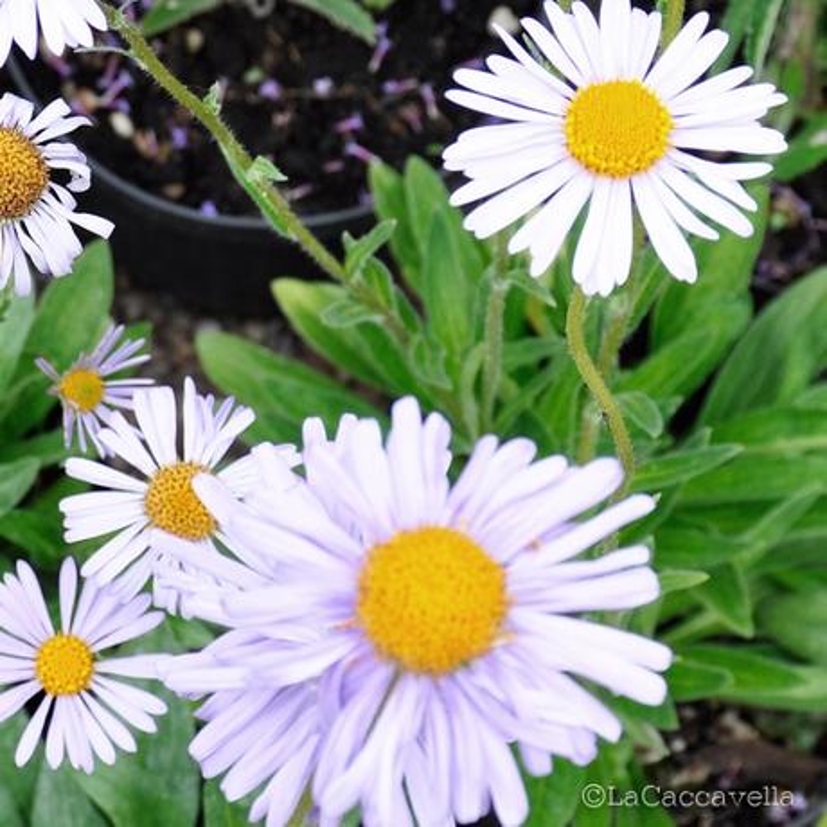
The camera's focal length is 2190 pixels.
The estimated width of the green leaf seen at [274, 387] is 0.02 meters.
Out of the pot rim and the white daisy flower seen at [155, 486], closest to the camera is the white daisy flower.
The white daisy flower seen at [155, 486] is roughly 0.03 meters across.
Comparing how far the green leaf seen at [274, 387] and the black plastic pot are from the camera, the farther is the black plastic pot.
